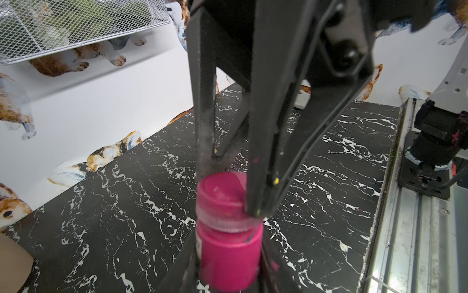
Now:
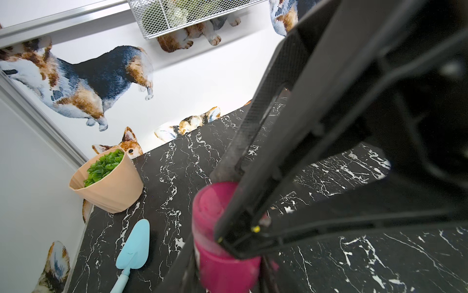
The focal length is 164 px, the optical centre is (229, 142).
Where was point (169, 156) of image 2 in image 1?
[75, 205]
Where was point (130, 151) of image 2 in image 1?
[7, 215]
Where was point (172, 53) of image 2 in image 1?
[59, 77]
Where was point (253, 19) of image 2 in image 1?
[160, 39]
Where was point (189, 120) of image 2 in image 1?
[100, 152]
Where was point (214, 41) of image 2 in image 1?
[117, 62]
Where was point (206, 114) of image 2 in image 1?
[123, 141]
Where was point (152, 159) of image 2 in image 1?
[48, 216]
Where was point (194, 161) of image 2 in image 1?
[111, 203]
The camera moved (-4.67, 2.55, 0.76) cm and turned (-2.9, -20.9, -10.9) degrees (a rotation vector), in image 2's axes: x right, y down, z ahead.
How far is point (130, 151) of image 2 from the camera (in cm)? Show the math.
Match in image 1: (7, 215)
Lens distortion: small, but non-square pixels can throw off triangulation
Depth ≈ 65.1 cm
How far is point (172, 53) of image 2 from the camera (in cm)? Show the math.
Match in image 1: (59, 77)
Lens distortion: small, but non-square pixels can throw off triangulation
Depth ≈ 57.6 cm
